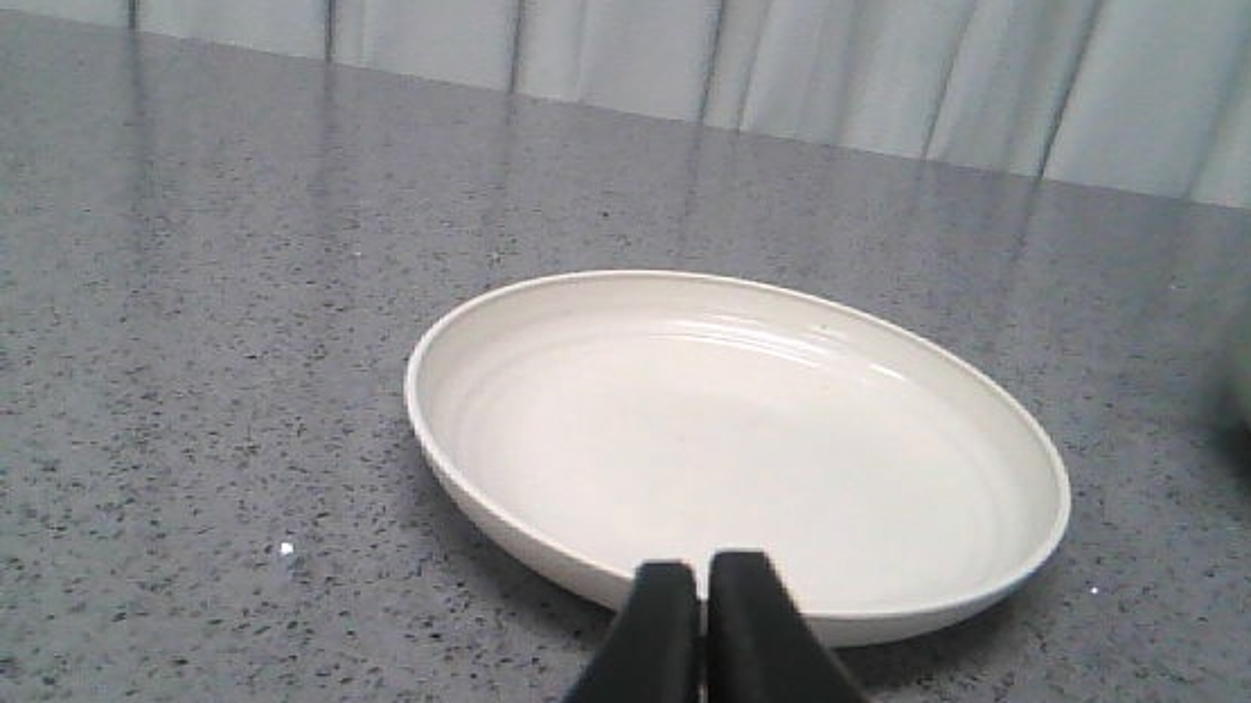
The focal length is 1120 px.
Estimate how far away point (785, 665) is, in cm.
9.2
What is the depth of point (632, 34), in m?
0.736
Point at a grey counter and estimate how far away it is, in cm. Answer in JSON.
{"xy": [206, 600], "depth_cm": 26.4}
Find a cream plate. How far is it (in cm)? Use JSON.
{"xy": [744, 417], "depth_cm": 37.1}
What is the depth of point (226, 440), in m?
0.323
